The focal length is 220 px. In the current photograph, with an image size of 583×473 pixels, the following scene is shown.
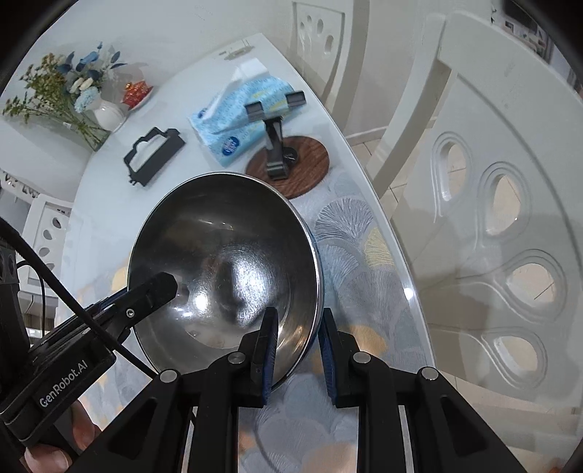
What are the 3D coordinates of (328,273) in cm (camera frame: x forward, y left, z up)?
(17.1, -2.7, -1.2)

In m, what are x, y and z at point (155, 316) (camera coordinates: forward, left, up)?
(0.117, 0.085, -0.036)

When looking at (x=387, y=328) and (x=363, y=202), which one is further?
(x=363, y=202)

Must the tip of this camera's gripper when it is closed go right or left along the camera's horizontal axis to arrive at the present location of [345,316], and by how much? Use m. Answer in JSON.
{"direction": "right", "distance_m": 0.037}

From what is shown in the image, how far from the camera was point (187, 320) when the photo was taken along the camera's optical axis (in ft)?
0.436

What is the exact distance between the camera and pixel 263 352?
0.268 feet

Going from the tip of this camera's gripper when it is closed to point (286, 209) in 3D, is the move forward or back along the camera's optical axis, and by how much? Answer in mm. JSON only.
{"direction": "back", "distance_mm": 19}

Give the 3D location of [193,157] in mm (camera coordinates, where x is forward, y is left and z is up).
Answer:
(282, 146, 148)

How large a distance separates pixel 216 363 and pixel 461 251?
0.677 feet

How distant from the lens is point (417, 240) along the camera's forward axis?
0.225 metres

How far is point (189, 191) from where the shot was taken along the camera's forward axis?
0.376 ft

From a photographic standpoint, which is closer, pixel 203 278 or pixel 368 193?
pixel 203 278

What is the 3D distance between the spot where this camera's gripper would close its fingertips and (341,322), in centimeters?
4.5

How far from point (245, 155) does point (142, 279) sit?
7.70 inches

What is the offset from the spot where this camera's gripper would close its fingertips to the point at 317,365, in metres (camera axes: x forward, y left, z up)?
(0.024, -0.017, -0.043)

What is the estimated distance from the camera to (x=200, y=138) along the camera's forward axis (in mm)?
221

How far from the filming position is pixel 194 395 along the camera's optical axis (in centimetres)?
6.1

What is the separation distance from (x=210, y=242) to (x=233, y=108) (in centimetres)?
16.8

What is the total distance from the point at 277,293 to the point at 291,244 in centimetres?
3.3

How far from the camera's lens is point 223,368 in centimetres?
6.9

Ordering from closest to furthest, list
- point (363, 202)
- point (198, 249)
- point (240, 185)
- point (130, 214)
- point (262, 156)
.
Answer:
point (240, 185) < point (198, 249) < point (363, 202) < point (262, 156) < point (130, 214)

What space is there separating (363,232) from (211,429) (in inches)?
6.42

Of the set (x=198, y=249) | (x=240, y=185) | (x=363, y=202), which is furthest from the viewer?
(x=363, y=202)

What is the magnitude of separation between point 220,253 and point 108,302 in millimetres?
86

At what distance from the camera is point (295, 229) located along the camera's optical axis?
0.383 feet

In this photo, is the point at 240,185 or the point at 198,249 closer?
the point at 240,185

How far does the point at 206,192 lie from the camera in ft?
0.390
